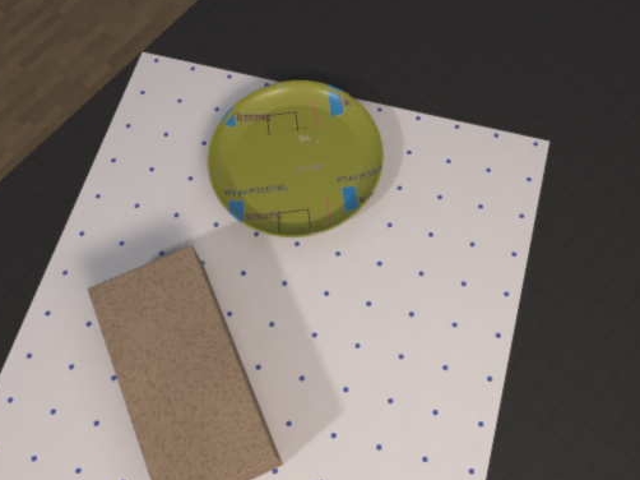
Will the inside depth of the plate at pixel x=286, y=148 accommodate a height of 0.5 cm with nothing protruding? Yes.
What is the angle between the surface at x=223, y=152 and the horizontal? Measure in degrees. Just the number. 30
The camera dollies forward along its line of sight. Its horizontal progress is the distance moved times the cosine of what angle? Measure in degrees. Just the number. 68
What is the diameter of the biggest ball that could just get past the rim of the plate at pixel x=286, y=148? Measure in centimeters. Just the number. 13.0
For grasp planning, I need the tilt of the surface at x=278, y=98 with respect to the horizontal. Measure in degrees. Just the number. 30
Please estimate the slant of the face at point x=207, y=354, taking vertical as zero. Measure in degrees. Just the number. 90
